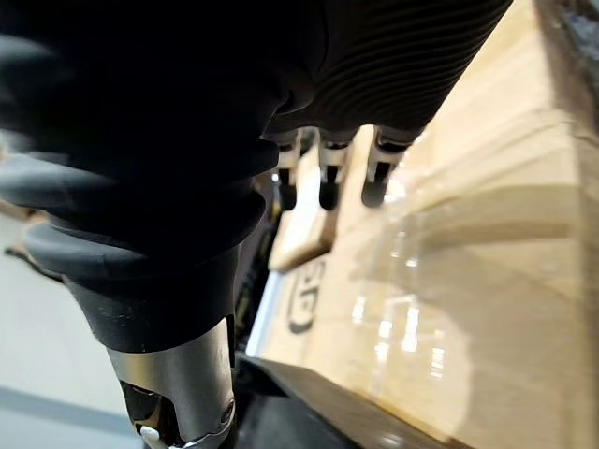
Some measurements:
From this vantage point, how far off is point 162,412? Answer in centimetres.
9.6
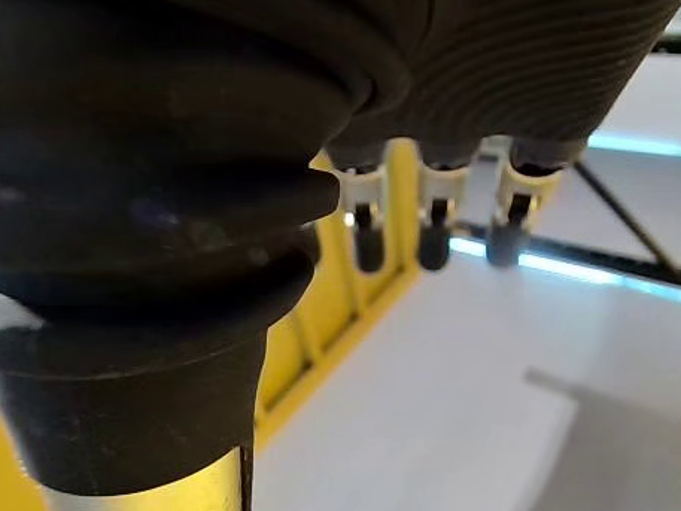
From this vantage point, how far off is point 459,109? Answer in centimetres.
8.2
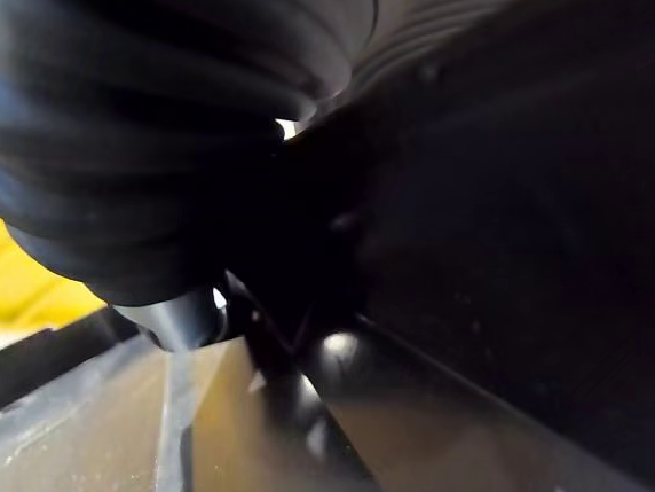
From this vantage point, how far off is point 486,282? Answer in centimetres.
8.9
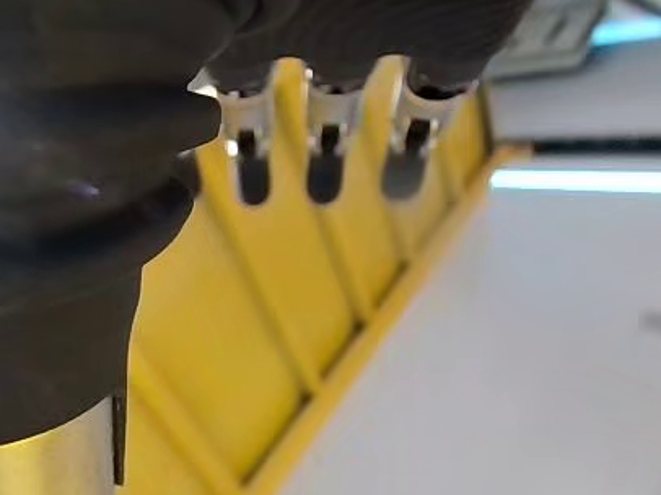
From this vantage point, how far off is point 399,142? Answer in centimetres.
14.6
